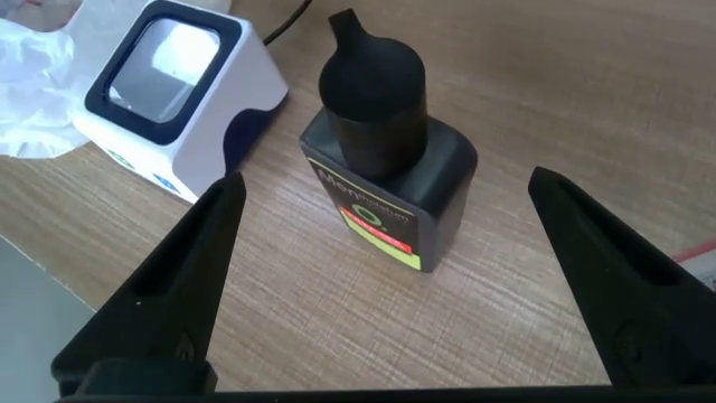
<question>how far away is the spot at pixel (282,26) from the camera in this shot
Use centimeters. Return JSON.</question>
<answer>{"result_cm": 28.1}</answer>
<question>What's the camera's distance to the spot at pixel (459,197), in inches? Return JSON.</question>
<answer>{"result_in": 5.4}</answer>
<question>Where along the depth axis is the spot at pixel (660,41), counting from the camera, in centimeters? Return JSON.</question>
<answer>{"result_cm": 22.3}</answer>
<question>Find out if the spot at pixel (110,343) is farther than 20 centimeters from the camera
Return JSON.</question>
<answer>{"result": false}</answer>
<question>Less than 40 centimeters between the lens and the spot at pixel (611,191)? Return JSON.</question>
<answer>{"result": true}</answer>
